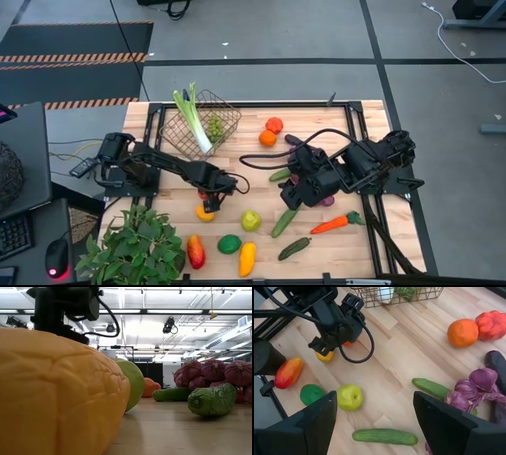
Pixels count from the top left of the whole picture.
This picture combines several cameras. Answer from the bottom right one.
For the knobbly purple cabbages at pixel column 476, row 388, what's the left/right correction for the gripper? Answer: 23.9 cm right, roughly.
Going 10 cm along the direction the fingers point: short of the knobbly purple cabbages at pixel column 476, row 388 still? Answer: yes
